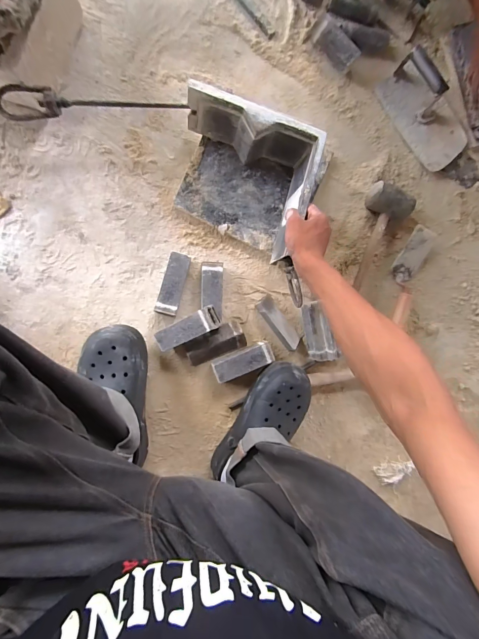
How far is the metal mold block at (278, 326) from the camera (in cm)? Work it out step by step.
Edge pixels: (261, 299), (296, 348)
Physical size ≈ 12.1 cm
Apparent size = √((296 − 261)² + (348 − 299)²) = 60 px
Focal length ≈ 310 px
Depth = focal length × physical size ÷ apparent size = 310 × 12.1 ÷ 60 = 62.5 cm
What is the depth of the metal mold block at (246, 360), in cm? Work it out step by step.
Edge pixels: (213, 373), (272, 350)
Physical size ≈ 12.2 cm
Apparent size = √((272 − 213)² + (373 − 350)²) = 63 px
Depth = focal length × physical size ÷ apparent size = 310 × 12.2 ÷ 63 = 60.0 cm
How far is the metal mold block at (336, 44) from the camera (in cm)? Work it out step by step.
Edge pixels: (318, 25), (352, 63)
Physical size ≈ 10.4 cm
Apparent size = √((352 − 318)² + (63 − 25)²) = 51 px
Depth = focal length × physical size ÷ apparent size = 310 × 10.4 ÷ 51 = 63.2 cm
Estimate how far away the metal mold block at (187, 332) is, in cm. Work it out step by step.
Edge pixels: (157, 345), (216, 315)
Physical size ≈ 11.7 cm
Apparent size = √((216 − 157)² + (345 − 315)²) = 66 px
Depth = focal length × physical size ÷ apparent size = 310 × 11.7 ÷ 66 = 55.0 cm
